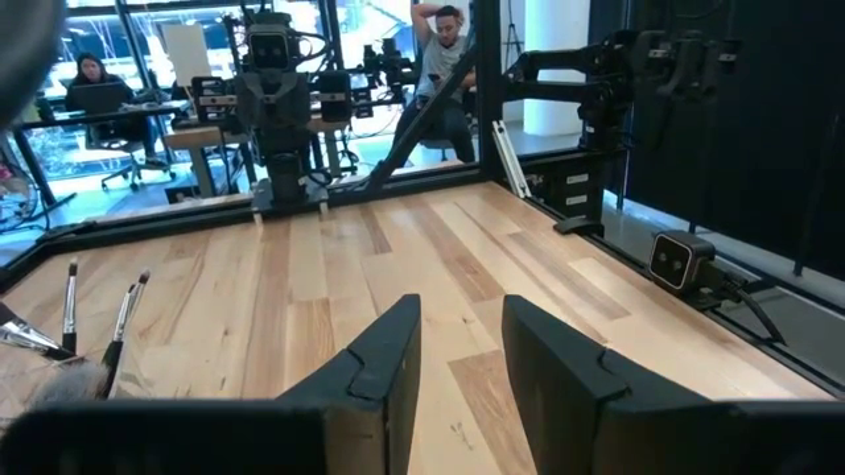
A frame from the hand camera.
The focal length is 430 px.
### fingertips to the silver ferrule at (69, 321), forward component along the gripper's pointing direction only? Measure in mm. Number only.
181

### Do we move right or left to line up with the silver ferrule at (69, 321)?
left

